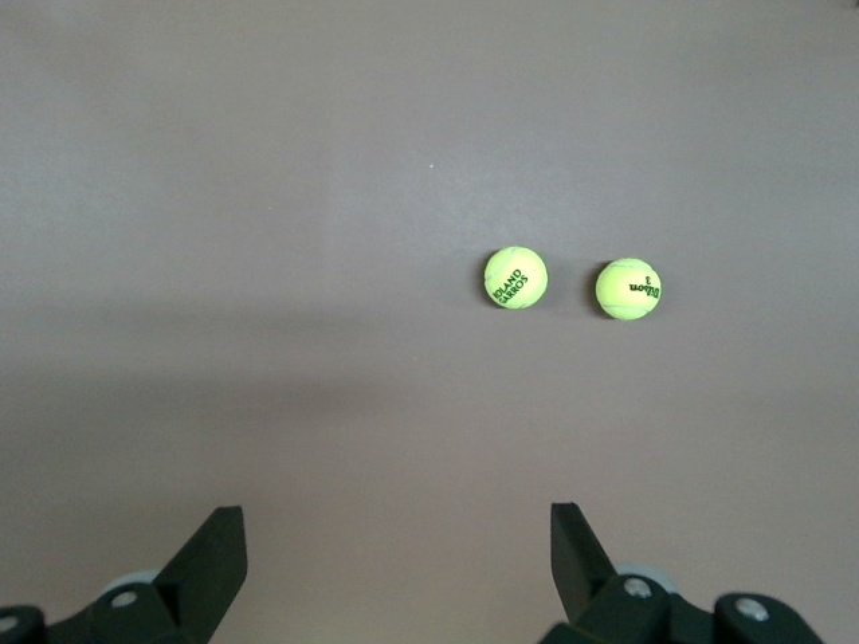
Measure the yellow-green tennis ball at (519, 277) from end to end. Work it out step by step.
Real size: about 6.5 cm
Endpoints: (485, 277), (546, 277)
Size in the image = 546 - 485 = 61 px
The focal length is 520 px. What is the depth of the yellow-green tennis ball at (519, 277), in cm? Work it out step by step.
Distance = focal length * real size / size in the image = 520 * 6.5 / 61 = 55.4 cm
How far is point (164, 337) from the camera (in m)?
0.581
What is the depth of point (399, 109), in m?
0.570
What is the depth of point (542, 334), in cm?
61.2
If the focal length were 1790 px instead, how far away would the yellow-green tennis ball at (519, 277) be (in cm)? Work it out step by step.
Distance = focal length * real size / size in the image = 1790 * 6.5 / 61 = 190.7 cm
